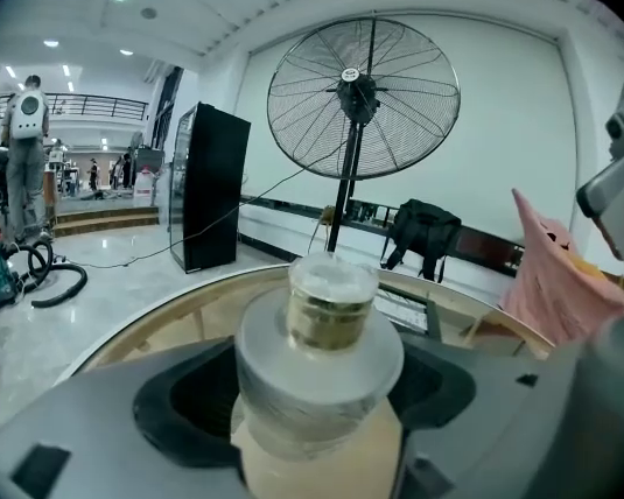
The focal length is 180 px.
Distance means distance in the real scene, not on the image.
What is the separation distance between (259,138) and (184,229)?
4.718ft

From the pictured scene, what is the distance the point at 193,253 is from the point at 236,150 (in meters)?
0.75

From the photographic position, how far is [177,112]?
2.55m

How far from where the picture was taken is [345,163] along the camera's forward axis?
654mm

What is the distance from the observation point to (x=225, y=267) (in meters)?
1.25

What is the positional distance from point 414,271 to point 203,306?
1174 millimetres

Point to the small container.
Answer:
[316,349]

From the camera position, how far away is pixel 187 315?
176 mm

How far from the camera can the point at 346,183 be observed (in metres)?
0.73

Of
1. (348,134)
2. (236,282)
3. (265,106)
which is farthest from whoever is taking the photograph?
(265,106)

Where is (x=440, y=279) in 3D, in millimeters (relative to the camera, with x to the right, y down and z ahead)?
(815, 193, 966)

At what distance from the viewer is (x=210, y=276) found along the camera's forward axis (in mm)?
1086

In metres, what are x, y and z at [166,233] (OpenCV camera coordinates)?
(-1.693, -0.177, 1.701)

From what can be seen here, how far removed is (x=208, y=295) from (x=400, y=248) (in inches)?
43.21

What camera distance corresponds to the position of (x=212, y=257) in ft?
3.85

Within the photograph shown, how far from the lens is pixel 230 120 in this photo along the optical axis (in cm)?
92.5

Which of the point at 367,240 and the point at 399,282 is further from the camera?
the point at 367,240

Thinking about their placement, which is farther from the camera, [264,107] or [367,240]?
[264,107]
